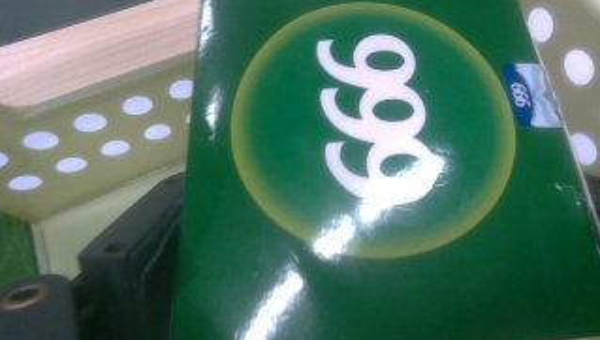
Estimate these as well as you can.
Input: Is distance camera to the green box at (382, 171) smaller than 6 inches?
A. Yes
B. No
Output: A
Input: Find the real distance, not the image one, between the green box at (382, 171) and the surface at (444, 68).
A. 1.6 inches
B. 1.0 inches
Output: B
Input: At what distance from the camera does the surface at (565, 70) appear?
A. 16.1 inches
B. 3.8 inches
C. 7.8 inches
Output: B
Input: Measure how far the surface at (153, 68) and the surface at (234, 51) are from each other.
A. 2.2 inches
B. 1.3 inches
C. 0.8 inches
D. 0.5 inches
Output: A
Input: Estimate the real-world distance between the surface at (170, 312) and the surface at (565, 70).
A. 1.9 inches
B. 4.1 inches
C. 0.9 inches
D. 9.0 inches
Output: B
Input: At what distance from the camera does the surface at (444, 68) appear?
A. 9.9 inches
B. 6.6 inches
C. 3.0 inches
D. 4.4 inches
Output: C
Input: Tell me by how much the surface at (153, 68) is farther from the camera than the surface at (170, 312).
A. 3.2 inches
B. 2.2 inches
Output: B
